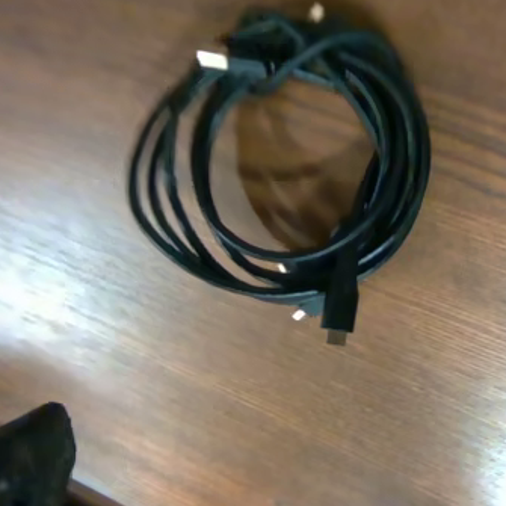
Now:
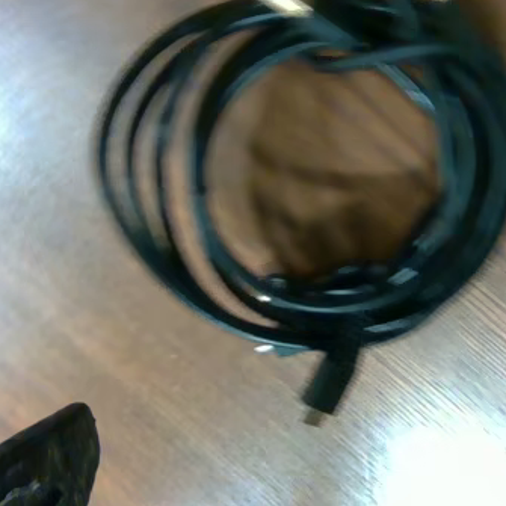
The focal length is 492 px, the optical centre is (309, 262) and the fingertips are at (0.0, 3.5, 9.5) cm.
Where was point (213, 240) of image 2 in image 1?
[222, 234]
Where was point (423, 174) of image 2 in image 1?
[362, 139]
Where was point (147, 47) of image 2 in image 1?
[143, 127]
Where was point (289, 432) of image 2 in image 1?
[348, 385]
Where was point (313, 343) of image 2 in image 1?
[320, 287]
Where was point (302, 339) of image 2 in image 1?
[312, 286]
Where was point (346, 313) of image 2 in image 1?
[336, 250]
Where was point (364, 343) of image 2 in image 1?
[360, 275]
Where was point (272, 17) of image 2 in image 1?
[216, 77]
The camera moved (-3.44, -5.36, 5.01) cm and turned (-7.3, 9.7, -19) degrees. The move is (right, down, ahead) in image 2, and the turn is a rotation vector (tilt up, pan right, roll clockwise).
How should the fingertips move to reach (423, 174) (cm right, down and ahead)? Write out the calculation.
Match in image 1: (362, 139)
Lens distortion: small
Corrected for the turn = (362, 139) rotated by (7.3, -9.7, 19) degrees = (329, 84)
Disparity in x = 329 - 423 = -94 px
Pixels from centre = 329 - 309 = 20 px
Depth = (focal length * move right - pixels from centre * move ahead) / disparity = (492 * (-3.44) - 20 * 5.01) / (-94) = (-1692.48 - 100.2) / (-94) = -1792.68 / (-94) = 19.1 cm
Right of the camera = (x - centre x) * depth / focal length = (423 - 309) * 19.1 / 492 = 4.4 cm
Down from the camera = (y - centre y) * depth / focal length = (174 - 262) * 19.1 / 492 = -3.4 cm
Offset = (right, down, depth) - fingertips = (4.4, -3.4, 19.1) - (0.0, 3.5, 9.5) = (4.4, -6.9, 9.6) cm
Between the fingers? no
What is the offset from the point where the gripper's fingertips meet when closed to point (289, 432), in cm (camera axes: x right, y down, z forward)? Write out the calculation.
Match in image 1: (348, 385)
Lens distortion: small
Corrected for the turn = (348, 385) rotated by (7.3, -9.7, 19) degrees = (235, 314)
Disparity in y = 314 - 432 = -118 px
Pixels from centre = 314 - 262 = 52 px
Depth = (focal length * move down - pixels from centre * move ahead) / disparity = (492 * (-5.36) - 52 * 5.01) / (-118) = (-2637.12 - 260.52) / (-118) = -2897.64 / (-118) = 24.6 cm
Right of the camera = (x - centre x) * depth / focal length = (289 - 309) * 24.6 / 492 = -1.0 cm
Down from the camera = (y - centre y) * depth / focal length = (432 - 262) * 24.6 / 492 = 8.5 cm
Offset = (right, down, depth) - fingertips = (-1.0, 8.5, 24.6) - (0.0, 3.5, 9.5) = (-1.0, 5.0, 15.1) cm
Between the fingers? no
